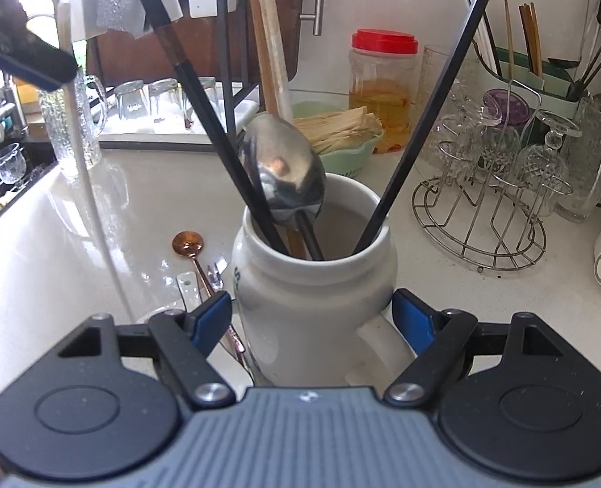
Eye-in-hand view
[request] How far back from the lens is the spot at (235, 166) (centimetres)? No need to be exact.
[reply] 11 cm.
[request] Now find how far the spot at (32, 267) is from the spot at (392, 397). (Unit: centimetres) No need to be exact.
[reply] 39 cm.
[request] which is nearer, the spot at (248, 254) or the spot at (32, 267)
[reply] The spot at (248, 254).
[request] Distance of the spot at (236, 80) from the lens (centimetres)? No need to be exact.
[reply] 44 cm.
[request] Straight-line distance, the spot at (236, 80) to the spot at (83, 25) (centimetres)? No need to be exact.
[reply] 27 cm.
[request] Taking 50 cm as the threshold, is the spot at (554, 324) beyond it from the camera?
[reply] No.
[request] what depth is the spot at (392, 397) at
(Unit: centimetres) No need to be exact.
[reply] 6 cm.
